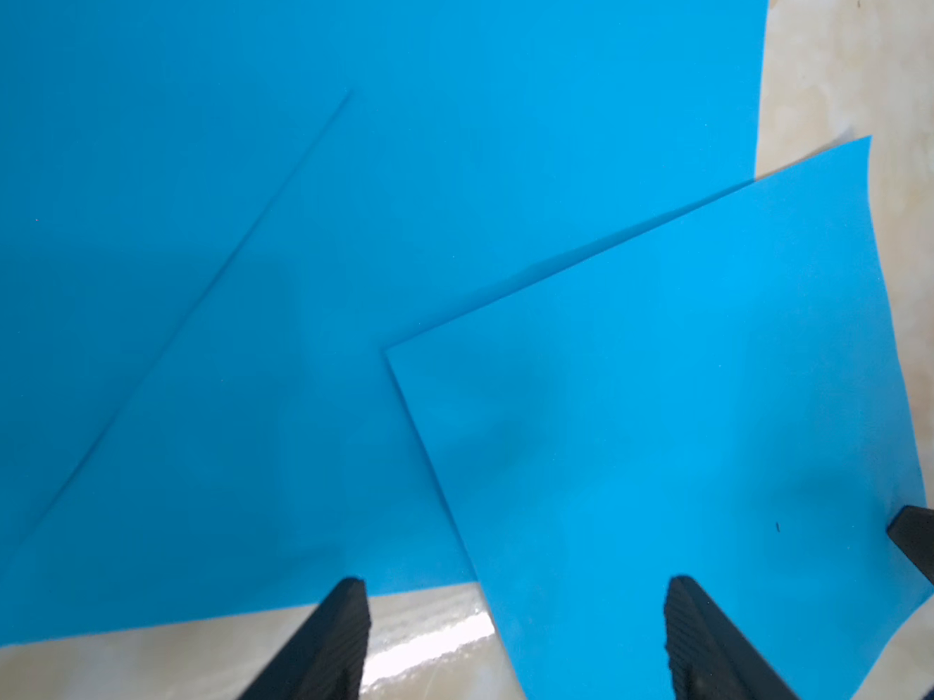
1. quick check: the blue sheet at 664,416 left or right of the tool tip
Tell me briefly.
Pretty sure it's right.
2. How far does the hand have to reach forward to get level with the blue sheet at 664,416 (cm)? Tell me briefly.
The blue sheet at 664,416 is 5.8 centimetres ahead.
